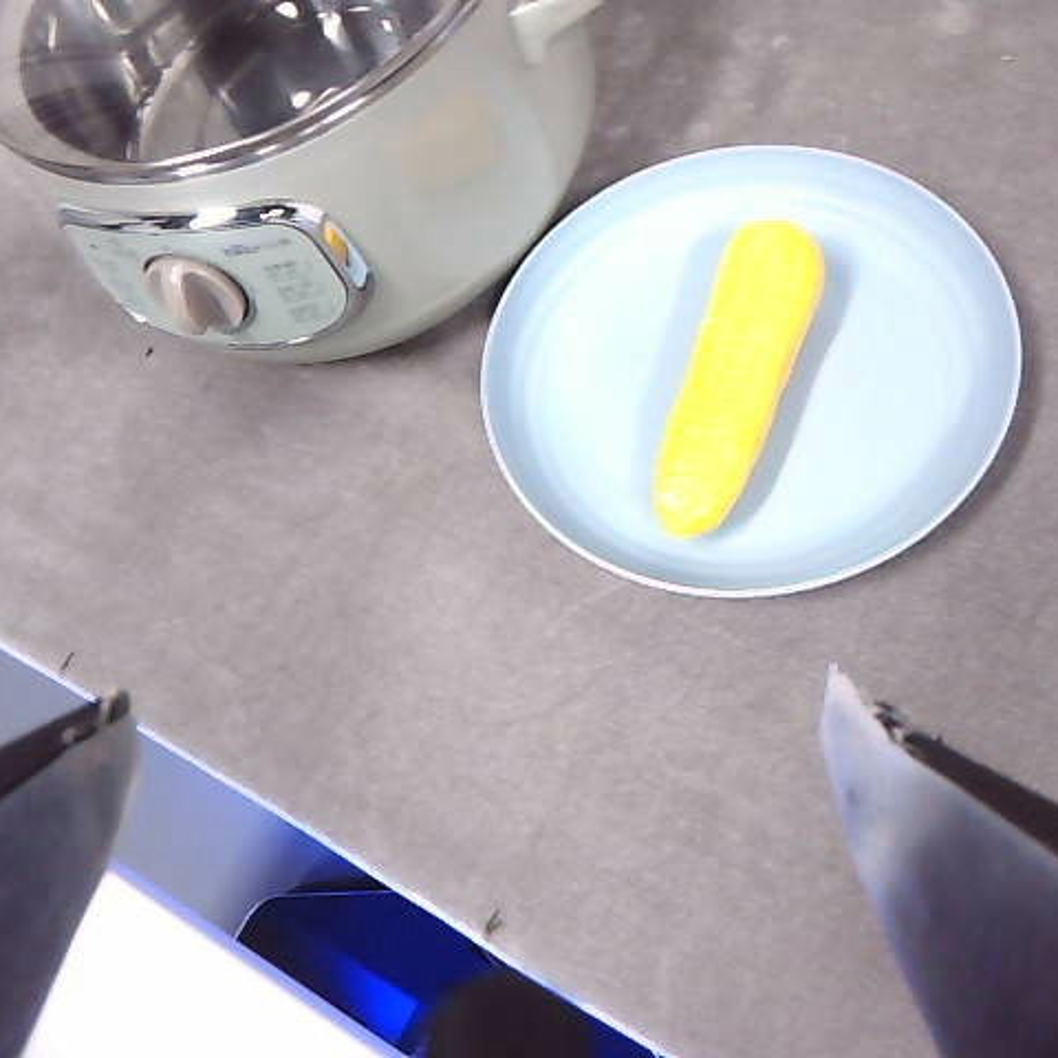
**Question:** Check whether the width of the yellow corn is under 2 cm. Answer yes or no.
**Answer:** No

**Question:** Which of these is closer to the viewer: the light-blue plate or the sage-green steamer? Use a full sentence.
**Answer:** Between the sage-green steamer and the light-blue plate, the nearer to the camera turns out to be the sage-green steamer.

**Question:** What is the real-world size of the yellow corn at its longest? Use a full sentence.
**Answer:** At full length, the yellow corn measures close to 13.0 cm.

